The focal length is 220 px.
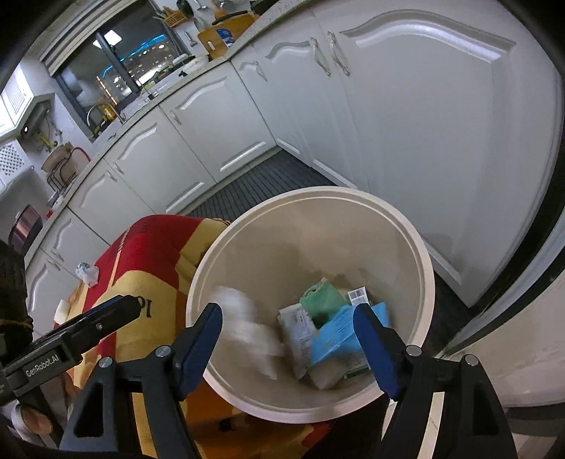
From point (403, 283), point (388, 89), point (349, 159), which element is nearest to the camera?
point (403, 283)

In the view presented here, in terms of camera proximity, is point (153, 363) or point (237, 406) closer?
point (153, 363)

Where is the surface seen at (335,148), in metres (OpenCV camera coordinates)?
(0.170, -0.336, 0.648)

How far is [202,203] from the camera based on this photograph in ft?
4.469

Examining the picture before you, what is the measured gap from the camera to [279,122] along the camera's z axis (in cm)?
96.2

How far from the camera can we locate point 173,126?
97.1cm

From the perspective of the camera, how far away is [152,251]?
10.70 inches

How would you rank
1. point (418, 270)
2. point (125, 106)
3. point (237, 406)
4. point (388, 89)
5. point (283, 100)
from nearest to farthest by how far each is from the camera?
1. point (237, 406)
2. point (418, 270)
3. point (388, 89)
4. point (283, 100)
5. point (125, 106)

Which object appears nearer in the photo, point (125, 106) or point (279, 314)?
point (279, 314)

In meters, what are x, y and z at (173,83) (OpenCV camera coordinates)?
(-0.808, -1.220, 1.077)

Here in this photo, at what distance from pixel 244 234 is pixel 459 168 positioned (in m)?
0.358

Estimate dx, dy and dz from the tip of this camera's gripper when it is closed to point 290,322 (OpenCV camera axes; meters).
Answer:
(0.010, 0.084, 0.225)

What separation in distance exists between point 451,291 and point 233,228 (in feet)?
1.946

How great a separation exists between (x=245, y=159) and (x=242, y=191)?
9.50 inches

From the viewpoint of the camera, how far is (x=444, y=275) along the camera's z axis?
1.503 ft

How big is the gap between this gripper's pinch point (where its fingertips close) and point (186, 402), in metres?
0.153

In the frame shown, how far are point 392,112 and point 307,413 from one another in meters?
0.461

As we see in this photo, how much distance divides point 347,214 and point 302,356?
23.2 cm

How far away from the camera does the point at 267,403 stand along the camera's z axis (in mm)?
156

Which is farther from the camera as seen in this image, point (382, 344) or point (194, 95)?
point (194, 95)

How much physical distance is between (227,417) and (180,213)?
137.6cm

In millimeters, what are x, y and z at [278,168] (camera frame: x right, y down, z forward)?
(-31, -481, 1211)

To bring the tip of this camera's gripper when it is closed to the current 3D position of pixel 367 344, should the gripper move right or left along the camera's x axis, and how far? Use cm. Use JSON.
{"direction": "right", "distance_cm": 3.8}

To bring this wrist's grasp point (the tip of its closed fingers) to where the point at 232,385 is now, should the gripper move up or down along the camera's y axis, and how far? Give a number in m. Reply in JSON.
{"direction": "down", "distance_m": 0.090}

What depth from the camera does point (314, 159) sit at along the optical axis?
0.907m

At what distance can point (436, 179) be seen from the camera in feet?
1.045

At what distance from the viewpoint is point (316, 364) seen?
334 mm
